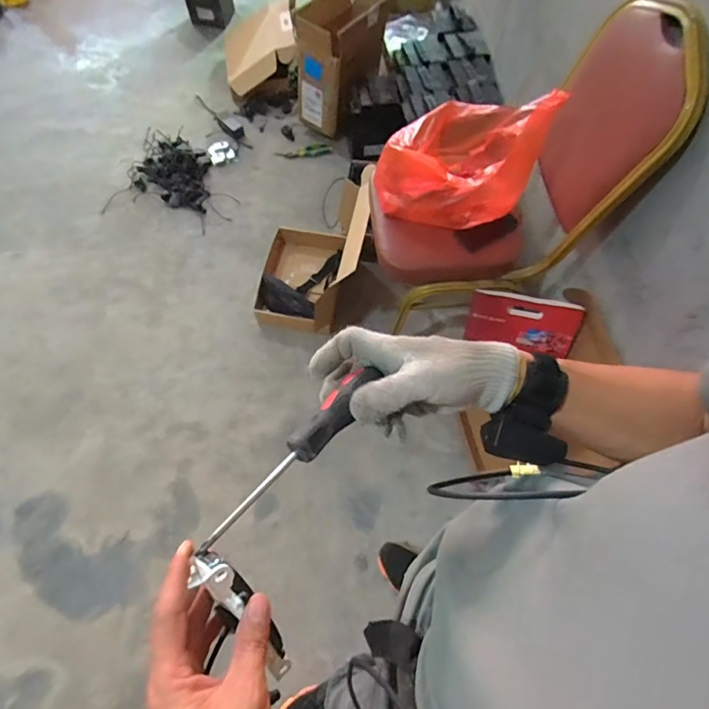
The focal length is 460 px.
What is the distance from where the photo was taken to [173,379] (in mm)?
1519

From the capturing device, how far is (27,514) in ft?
4.285

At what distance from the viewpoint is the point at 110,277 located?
169.1 cm

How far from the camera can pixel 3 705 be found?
1135 mm

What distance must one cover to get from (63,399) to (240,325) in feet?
1.983

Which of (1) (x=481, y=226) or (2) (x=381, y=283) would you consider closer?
(1) (x=481, y=226)

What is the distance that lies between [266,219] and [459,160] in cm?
83.6

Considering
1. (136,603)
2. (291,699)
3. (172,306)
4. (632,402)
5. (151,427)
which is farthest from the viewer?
(172,306)

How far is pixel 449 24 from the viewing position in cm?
211.3

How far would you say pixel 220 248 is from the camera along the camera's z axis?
1.749 metres

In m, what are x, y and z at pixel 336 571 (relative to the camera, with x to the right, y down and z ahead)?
(-0.051, 0.604, 1.286)

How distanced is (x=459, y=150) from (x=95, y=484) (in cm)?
145.1

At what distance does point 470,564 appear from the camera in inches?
14.64

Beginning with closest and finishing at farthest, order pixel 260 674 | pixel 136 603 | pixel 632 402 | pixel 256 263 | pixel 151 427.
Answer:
pixel 260 674
pixel 632 402
pixel 136 603
pixel 151 427
pixel 256 263

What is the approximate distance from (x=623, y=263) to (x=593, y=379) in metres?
0.829

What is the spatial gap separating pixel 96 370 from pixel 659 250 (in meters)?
1.638

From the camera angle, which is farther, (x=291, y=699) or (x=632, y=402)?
(x=291, y=699)

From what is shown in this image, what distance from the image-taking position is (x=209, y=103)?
83.28 inches

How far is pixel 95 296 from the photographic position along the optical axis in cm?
167.3

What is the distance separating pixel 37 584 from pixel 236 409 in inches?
27.17

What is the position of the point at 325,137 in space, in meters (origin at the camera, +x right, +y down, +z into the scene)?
(-0.129, -0.950, 2.022)

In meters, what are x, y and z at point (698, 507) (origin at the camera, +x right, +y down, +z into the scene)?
(0.151, 0.067, 0.202)

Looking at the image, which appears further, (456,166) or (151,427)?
(151,427)
